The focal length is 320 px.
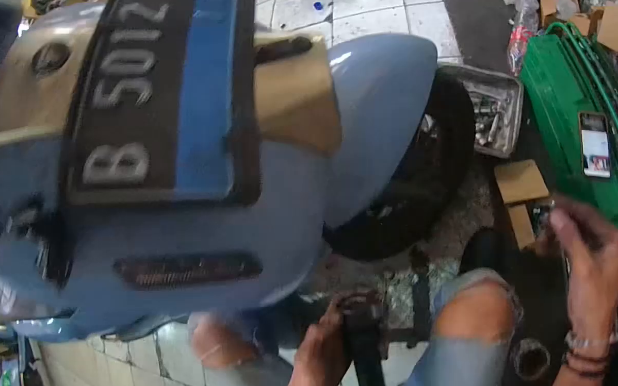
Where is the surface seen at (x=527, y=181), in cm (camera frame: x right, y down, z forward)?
(59.1, -5.1, 72.4)

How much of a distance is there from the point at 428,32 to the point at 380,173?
2.840 ft

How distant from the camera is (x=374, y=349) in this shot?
12.79 inches

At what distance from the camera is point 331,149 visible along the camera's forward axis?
0.338m

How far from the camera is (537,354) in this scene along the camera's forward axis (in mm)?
589

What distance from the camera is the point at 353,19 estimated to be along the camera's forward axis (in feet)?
3.825

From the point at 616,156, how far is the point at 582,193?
0.437 ft

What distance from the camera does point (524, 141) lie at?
80.3 cm

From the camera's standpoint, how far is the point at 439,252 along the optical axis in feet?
2.709

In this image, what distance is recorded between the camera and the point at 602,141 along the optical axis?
494 mm

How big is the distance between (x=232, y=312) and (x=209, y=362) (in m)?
0.097

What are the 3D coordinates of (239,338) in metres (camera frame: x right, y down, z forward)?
(-0.120, 0.230, 0.467)

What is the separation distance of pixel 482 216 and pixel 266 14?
4.368 ft

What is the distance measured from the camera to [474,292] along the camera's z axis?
330mm

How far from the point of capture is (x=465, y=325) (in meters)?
0.311

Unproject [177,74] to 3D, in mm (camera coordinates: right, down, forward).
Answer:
(-97, -87, 204)
